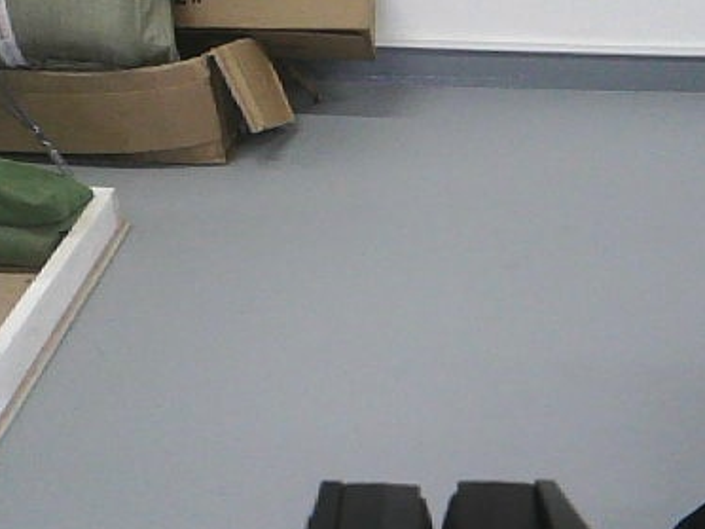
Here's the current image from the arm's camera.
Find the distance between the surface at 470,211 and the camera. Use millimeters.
Depth: 2069 mm.
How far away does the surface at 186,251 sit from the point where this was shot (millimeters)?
It's about 1954 mm away.
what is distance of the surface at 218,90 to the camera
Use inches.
87.8 in or so.
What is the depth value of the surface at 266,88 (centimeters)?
Its depth is about 234.1 cm.
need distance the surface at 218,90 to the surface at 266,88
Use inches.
I'd say 5.9 in.
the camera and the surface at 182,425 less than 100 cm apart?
nope
